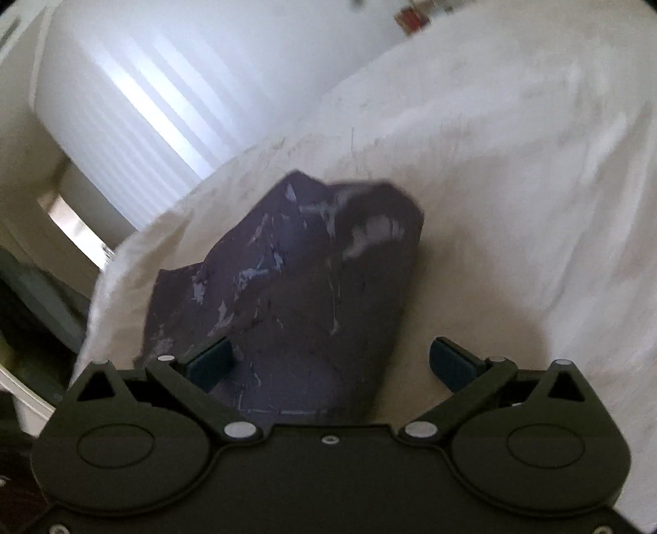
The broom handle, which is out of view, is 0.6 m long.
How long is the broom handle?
The broom handle is 0.6 m long.
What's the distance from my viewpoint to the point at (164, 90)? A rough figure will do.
1.12 m
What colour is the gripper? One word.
Black
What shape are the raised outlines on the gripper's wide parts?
They are oval.
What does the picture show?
A dark, creased piece of material with pale marks lies on a large pale cloth surface, with a black two-fingered gripper in front.
